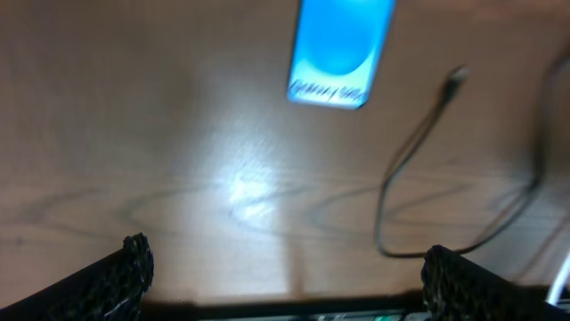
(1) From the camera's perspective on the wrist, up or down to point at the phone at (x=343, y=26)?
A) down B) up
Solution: B)
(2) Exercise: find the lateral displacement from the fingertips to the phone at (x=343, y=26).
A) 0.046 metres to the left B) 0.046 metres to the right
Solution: B)
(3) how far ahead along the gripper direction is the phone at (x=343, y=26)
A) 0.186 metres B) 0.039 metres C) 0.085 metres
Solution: A)
